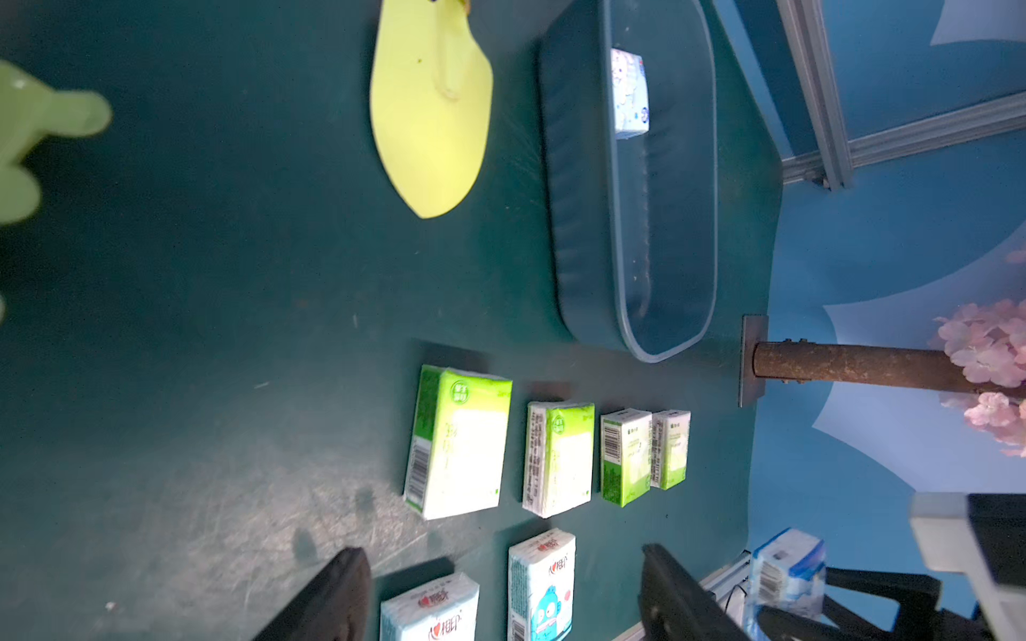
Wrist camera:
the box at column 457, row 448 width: 5.4 cm
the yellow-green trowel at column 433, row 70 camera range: 19.0 cm
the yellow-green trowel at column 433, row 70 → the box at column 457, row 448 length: 19.0 cm
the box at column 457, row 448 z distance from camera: 19.5 cm
